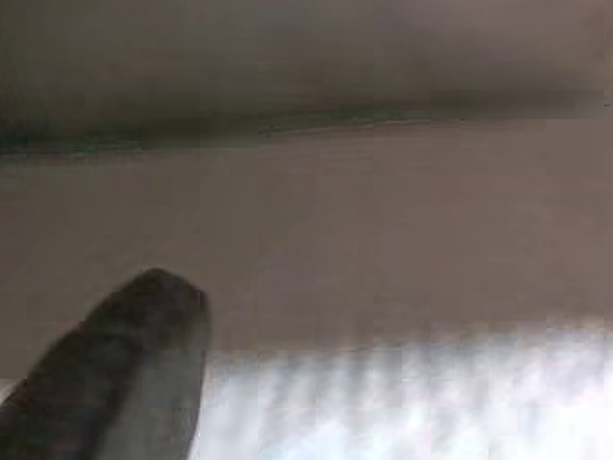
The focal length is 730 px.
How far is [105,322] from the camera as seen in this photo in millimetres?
83

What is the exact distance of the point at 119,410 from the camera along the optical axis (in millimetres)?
69

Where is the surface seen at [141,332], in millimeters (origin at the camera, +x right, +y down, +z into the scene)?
(-18, 11, 81)

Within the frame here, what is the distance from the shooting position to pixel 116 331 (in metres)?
0.08

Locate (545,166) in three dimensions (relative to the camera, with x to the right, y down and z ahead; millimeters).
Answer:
(174, -45, 519)

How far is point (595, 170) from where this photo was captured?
1.681 ft

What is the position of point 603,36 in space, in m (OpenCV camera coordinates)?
(0.240, -0.156, 0.574)

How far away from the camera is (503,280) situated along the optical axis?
0.43 m

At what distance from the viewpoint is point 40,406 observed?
67 millimetres

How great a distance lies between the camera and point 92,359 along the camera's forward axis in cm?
7.4

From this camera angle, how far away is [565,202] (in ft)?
1.59

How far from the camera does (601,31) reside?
0.57m

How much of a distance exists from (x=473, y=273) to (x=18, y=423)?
390 millimetres

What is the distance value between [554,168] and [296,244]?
197mm
